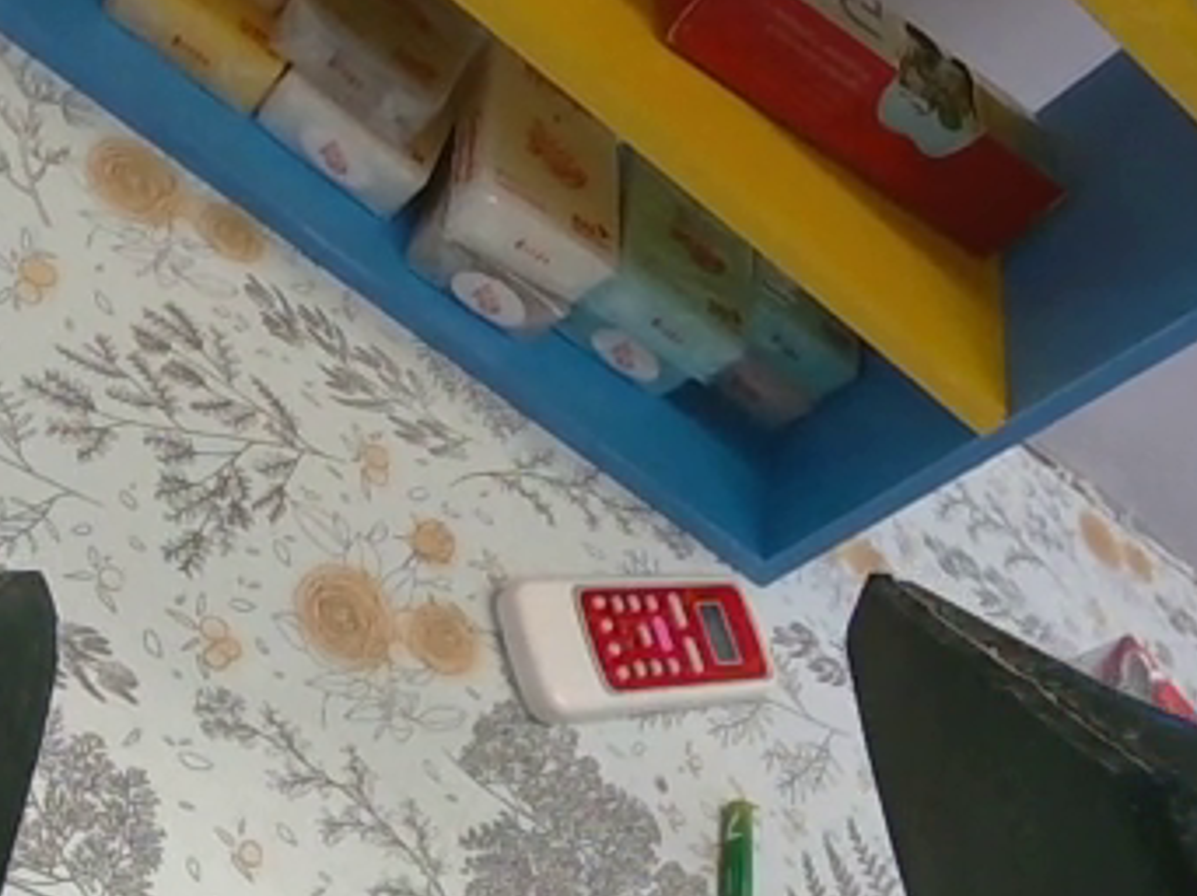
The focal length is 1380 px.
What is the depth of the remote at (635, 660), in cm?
55.0
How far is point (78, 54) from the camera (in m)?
0.51
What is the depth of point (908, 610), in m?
0.13
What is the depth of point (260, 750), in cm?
42.7
